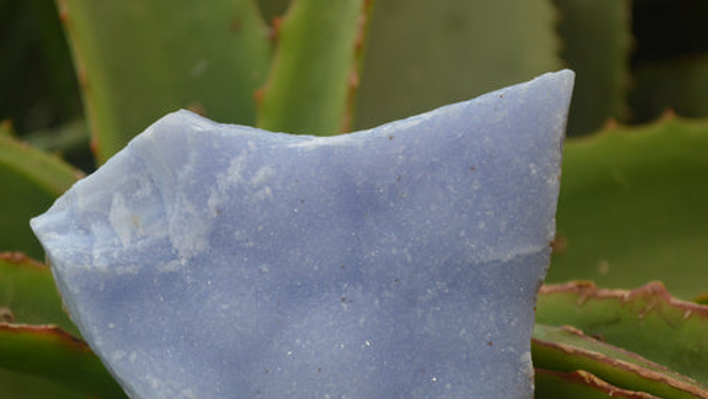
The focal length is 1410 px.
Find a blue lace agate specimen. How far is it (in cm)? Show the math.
Position in the image: (320, 284)
Edge pixels: (76, 319), (547, 249)
Apparent span = sqrt((547 - 76)^2 + (319 - 249)^2) = 476 px
True span: about 9.8 cm
Depth = focal length * true span / apparent span = 1410 * 9.8 / 476 = 29.0 cm
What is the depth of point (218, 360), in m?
0.29
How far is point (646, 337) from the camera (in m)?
0.34
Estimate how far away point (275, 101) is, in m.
0.39
